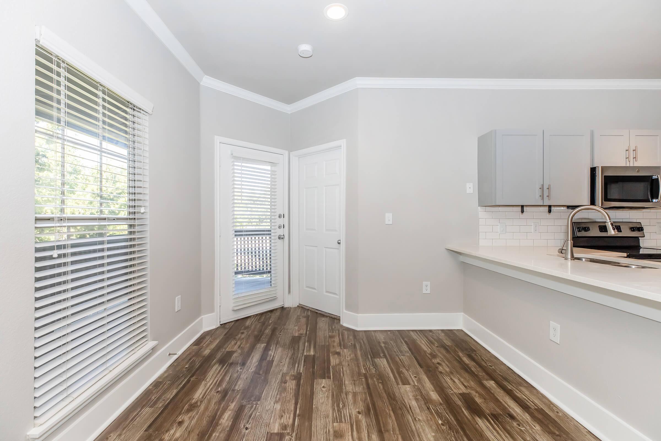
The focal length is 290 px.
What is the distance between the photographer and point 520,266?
191 centimetres

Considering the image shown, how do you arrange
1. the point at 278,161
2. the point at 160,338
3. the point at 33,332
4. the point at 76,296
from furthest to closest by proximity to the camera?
the point at 278,161
the point at 160,338
the point at 76,296
the point at 33,332

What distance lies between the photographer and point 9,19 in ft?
3.65

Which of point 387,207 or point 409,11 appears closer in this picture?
point 409,11

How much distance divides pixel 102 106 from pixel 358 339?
8.64ft

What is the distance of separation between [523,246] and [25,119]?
3705 millimetres

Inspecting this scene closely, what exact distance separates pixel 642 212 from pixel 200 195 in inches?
176

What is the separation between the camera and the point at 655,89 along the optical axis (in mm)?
2943

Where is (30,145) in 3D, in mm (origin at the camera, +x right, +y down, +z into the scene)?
(-1234, -310, 1197)

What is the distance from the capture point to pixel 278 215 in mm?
3637

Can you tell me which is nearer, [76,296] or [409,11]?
[76,296]

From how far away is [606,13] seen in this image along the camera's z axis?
200 centimetres

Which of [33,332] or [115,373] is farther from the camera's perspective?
[115,373]

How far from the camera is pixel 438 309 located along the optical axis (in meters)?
3.04

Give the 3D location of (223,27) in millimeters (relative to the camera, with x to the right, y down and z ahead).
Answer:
(-807, -1451, 2188)

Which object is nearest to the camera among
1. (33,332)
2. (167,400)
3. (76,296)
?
(33,332)

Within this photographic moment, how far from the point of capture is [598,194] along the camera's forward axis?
260cm

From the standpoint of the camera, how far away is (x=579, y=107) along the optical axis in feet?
9.74

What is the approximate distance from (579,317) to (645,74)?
273cm

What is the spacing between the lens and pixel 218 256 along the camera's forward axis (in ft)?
10.2

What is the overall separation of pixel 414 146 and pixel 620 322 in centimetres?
209

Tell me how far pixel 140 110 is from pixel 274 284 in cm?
231

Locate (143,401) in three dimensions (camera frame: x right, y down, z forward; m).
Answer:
(-1.18, 1.14, 1.83)
